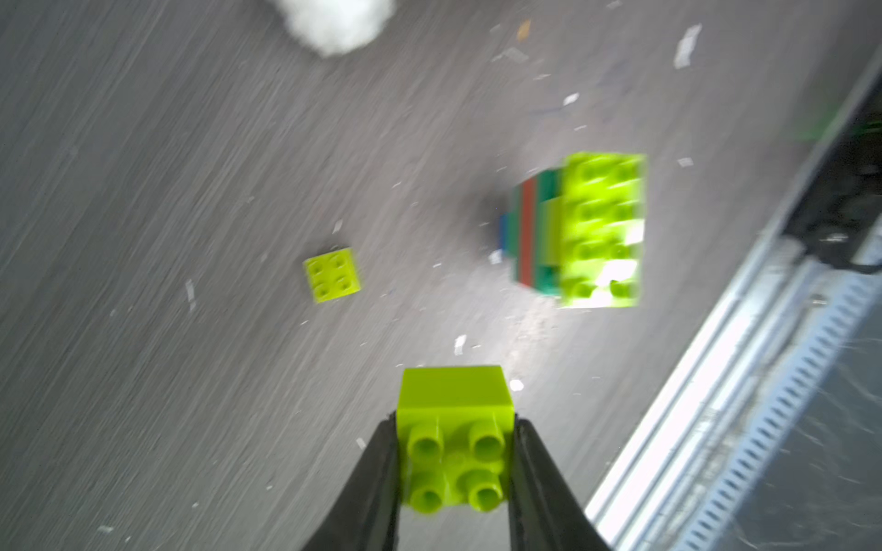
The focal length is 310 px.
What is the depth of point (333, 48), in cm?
20.2
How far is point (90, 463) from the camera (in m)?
0.239
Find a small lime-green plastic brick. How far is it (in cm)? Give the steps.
Pixel: (332, 274)
Endpoints: (309, 282), (355, 268)
Apparent size = √((355 - 309)² + (282 - 268)²) = 48 px
Real size ≈ 3.5 cm
Depth = focal length × real size / apparent size = 310 × 3.5 / 48 = 22.6 cm
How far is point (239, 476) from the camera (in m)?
0.250
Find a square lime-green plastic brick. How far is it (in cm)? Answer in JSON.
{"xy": [455, 416], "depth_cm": 7.6}
